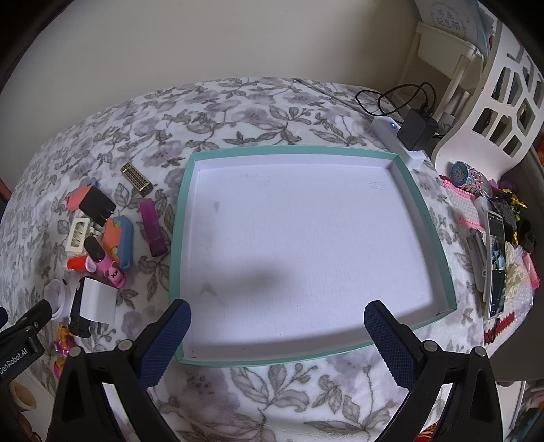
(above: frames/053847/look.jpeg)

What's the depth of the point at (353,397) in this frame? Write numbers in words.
fifteen centimetres

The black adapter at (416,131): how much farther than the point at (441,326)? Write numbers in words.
five centimetres

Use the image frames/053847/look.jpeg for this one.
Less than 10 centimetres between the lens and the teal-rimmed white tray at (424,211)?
no

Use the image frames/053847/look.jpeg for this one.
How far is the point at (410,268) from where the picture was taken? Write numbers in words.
twenty-one centimetres

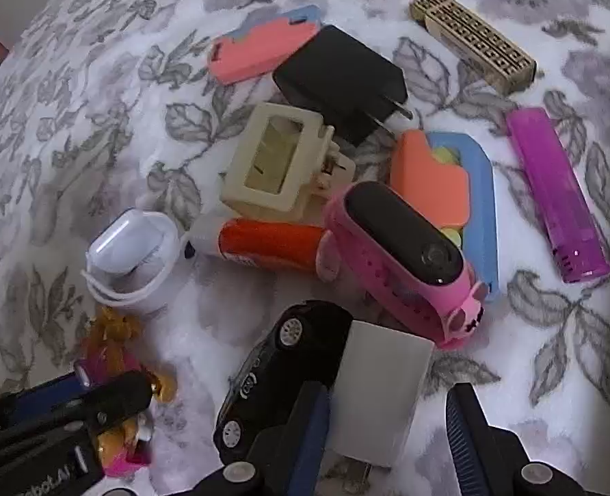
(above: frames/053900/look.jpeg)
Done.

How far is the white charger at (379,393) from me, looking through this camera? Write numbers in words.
twelve centimetres

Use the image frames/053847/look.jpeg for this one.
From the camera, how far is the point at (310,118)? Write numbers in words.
thirty-three centimetres

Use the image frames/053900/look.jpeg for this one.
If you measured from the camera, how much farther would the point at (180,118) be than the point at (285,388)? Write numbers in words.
twelve centimetres

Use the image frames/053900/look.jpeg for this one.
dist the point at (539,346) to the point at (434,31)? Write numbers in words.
seventeen centimetres

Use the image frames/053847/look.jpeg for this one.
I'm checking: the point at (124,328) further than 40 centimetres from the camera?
no

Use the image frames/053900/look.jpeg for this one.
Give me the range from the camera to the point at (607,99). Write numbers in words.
sixteen centimetres

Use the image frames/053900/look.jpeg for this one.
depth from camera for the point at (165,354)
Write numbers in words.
twenty centimetres

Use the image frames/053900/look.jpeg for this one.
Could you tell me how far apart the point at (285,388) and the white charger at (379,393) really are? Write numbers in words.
four centimetres

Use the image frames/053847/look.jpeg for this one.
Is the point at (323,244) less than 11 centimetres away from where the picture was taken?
no

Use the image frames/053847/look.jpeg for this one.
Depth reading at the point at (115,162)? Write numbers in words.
twenty-seven centimetres

